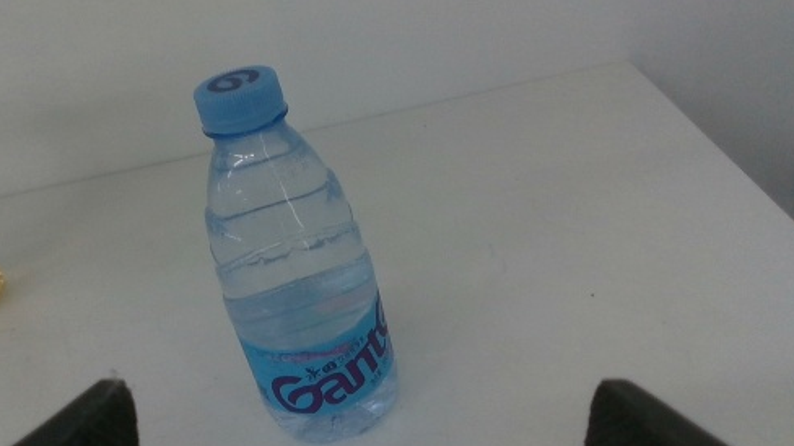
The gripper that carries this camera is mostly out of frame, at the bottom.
In this picture, how far from the camera is the bottle @ <292, 256>?
Answer:
Roughly 28.2 centimetres.
Relative to my gripper, is the bottle @ <292, 256> on the left or the right?
Answer:
Left.
